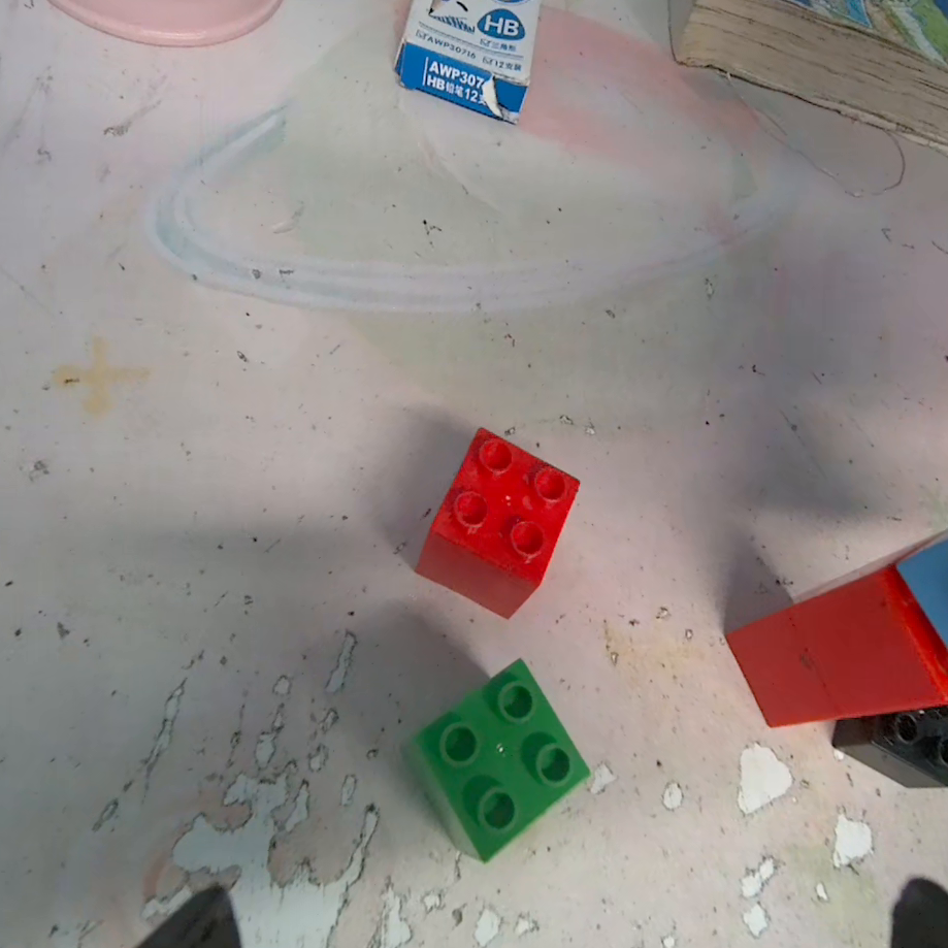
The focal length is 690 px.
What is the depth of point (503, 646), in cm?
21.2
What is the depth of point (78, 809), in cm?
17.0
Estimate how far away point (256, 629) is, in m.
0.194
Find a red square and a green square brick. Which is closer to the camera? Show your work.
Red square: pixel (500, 518), depth ≈ 18.4 cm
Green square brick: pixel (494, 754), depth ≈ 16.3 cm
Depths: 16.3 < 18.4
Closer to the camera: green square brick
